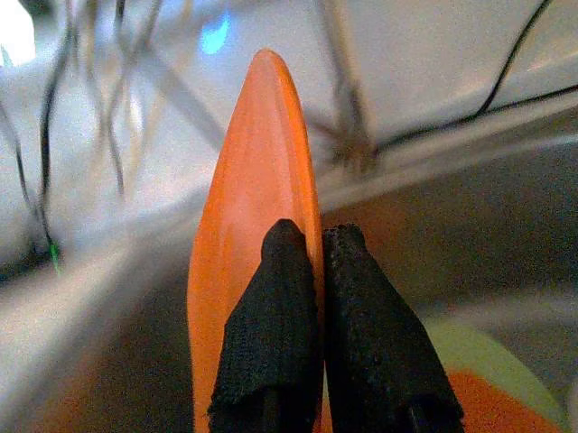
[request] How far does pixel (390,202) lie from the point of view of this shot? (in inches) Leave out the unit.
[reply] 13.3
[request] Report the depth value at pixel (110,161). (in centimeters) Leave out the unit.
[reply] 43.1
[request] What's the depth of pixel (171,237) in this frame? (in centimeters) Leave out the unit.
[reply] 38.9
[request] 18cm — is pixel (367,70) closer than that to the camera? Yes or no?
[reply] no
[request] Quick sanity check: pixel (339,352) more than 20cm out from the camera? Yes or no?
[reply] no
